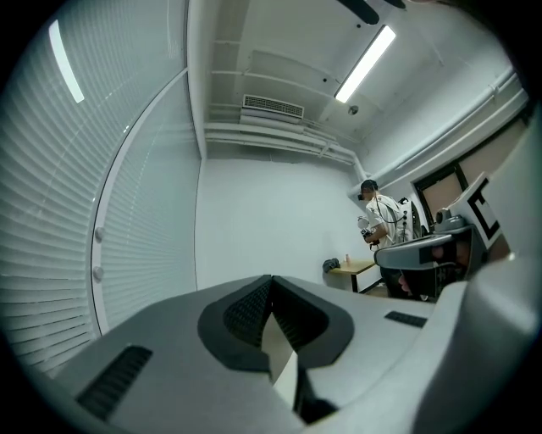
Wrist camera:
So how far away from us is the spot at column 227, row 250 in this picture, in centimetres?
~142.4 centimetres
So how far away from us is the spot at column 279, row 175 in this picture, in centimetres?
~207.5 centimetres
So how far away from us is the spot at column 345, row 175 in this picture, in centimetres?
~280.1 centimetres
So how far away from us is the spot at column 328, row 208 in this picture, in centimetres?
~218.9 centimetres
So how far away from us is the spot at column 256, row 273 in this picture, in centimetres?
~145.4 centimetres
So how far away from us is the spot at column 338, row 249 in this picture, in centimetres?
~197.6 centimetres
